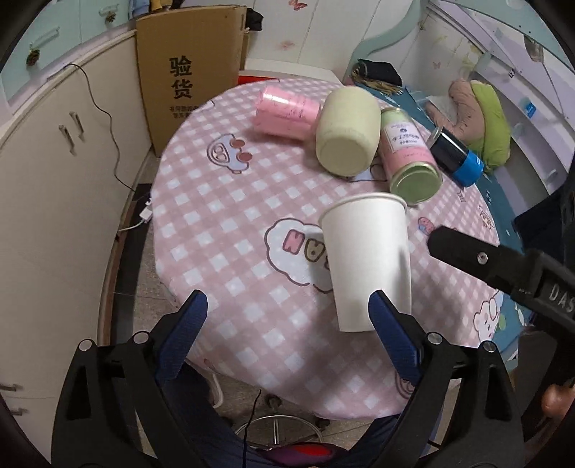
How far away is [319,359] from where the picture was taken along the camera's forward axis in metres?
0.147

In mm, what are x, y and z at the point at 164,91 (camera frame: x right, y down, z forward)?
(-578, -661, 765)

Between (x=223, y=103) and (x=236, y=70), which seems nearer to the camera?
(x=223, y=103)

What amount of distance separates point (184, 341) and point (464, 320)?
28.4cm

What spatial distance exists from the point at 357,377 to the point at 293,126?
0.258m

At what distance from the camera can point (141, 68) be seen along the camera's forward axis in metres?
0.619

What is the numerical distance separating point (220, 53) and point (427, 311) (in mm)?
1042

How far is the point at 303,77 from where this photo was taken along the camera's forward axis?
116.1cm

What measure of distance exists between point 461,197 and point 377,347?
0.322 meters

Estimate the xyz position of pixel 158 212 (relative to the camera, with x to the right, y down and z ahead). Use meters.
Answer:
(-0.120, -0.018, 0.180)

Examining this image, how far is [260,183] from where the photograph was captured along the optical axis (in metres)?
0.220

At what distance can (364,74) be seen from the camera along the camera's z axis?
1149 mm

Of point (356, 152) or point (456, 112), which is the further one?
point (456, 112)

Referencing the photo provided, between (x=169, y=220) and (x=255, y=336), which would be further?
(x=169, y=220)

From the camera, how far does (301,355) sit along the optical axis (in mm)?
146

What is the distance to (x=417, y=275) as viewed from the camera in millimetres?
203

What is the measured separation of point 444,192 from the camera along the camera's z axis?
0.292m

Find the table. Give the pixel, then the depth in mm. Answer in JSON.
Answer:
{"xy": [230, 223], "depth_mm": 190}
